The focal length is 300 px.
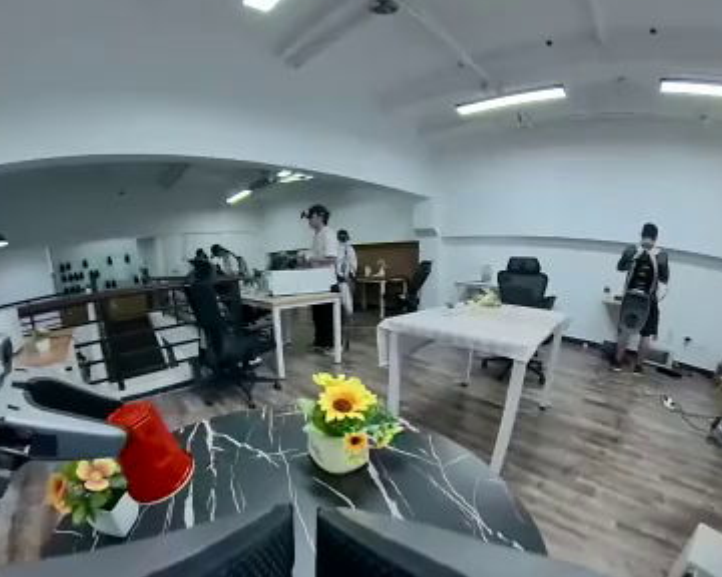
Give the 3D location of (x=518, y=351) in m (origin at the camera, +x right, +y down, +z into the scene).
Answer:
(0.717, 0.256, 1.307)

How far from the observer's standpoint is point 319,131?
3701 mm

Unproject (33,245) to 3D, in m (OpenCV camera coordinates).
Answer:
(-5.069, -1.049, 3.214)

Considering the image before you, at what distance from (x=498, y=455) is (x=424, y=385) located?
132.0 centimetres

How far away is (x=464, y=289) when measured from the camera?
17.096ft

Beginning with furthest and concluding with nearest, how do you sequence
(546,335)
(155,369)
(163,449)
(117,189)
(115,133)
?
(117,189)
(155,369)
(115,133)
(546,335)
(163,449)

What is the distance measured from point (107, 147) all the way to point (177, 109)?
0.77 m

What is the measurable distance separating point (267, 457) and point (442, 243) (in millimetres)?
5343

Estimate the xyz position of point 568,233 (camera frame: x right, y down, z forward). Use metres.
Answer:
(2.967, -0.888, 4.135)

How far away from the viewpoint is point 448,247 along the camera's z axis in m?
5.42

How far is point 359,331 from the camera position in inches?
185.47

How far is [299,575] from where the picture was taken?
0.888 ft

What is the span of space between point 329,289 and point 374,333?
5.135 ft

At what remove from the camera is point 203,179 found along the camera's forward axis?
5.43 metres

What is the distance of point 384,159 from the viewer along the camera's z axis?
14.934 feet

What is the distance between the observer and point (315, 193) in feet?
22.80

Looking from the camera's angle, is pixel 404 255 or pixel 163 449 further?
pixel 404 255

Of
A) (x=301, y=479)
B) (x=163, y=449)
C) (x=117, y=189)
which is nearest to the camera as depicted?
(x=163, y=449)

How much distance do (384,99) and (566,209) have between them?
301.9cm

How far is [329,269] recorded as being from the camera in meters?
3.34

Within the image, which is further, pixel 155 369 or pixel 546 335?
pixel 155 369

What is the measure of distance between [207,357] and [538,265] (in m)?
3.38
